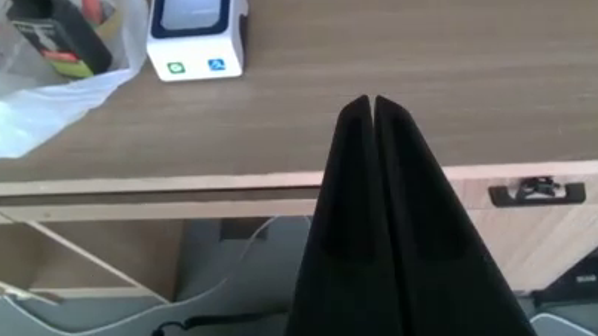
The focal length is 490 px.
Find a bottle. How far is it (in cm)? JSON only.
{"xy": [49, 21], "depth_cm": 48.3}
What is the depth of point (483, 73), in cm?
52.4
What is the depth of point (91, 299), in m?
1.13
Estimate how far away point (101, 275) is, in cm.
105.2
